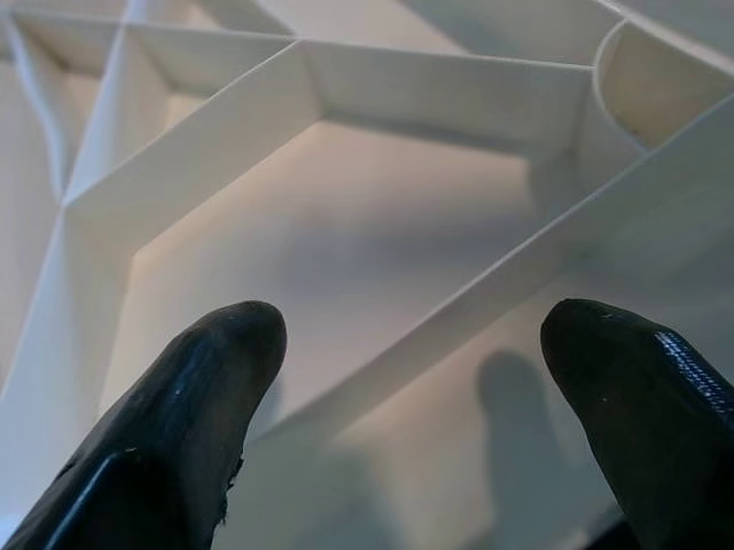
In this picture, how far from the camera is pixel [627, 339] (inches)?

2.9

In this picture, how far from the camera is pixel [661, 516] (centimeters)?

6.7

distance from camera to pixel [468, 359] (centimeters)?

13.0

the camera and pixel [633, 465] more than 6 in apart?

no

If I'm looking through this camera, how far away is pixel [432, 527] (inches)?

4.6

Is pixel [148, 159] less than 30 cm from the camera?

yes

